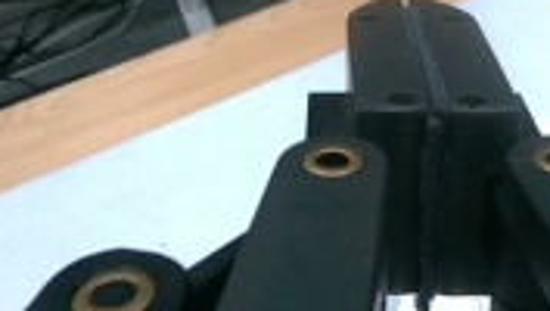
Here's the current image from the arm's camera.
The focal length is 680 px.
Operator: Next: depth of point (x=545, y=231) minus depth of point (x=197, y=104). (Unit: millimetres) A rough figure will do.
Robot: -298
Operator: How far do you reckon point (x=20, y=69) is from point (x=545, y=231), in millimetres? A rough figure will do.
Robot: 1843
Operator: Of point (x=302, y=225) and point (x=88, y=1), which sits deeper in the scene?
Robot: point (x=88, y=1)
